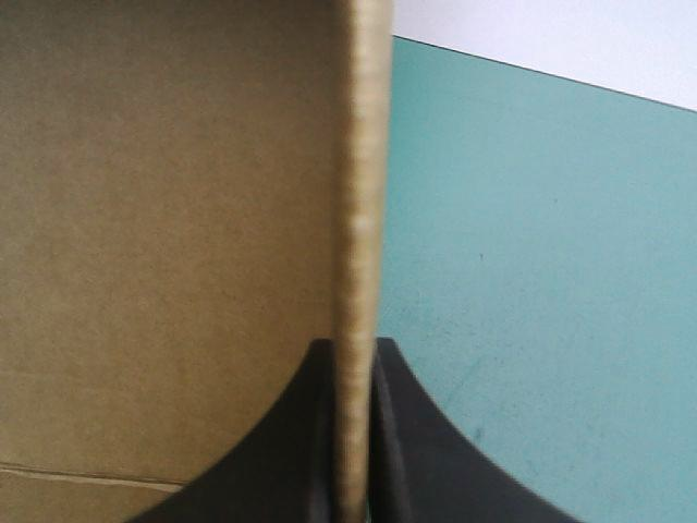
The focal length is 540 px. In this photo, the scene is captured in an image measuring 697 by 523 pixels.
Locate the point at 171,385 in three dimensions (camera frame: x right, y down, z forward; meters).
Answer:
(-0.062, 0.053, 0.191)

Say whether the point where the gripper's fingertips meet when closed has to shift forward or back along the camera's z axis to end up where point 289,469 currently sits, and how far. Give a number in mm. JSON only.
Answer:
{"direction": "back", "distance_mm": 52}

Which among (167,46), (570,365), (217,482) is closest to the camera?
(217,482)

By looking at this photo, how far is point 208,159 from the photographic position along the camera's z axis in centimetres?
17.8

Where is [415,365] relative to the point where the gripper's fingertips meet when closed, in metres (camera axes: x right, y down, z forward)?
(0.054, 0.072, 0.313)

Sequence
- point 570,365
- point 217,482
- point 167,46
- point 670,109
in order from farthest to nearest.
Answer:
point 670,109 → point 570,365 → point 167,46 → point 217,482

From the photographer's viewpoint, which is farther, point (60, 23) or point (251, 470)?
point (60, 23)

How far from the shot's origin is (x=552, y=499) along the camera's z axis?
0.388 m

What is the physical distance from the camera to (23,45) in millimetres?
179

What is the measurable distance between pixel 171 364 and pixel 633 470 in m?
0.358

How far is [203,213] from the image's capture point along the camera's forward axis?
181mm

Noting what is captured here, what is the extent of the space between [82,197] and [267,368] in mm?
86

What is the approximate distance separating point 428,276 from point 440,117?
17.1cm

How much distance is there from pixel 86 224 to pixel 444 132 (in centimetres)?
40.4

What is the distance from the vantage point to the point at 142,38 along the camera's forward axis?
0.176m

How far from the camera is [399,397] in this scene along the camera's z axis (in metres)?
0.092

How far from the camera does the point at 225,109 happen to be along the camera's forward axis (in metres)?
0.175

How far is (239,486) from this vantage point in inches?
2.60

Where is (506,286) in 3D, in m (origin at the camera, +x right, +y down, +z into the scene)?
(0.136, 0.042, 0.458)

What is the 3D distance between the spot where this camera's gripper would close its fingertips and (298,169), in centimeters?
7.5

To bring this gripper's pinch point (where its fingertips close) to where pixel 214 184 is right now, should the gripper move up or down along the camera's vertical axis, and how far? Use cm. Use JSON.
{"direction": "up", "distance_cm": 4.9}

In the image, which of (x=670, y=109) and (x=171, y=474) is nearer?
(x=171, y=474)

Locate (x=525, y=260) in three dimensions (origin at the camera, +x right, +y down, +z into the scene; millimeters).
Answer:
(154, 21, 467)

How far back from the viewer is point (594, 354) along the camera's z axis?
0.428m

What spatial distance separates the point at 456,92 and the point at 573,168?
0.138 metres

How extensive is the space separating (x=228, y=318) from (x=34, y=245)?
0.073 m
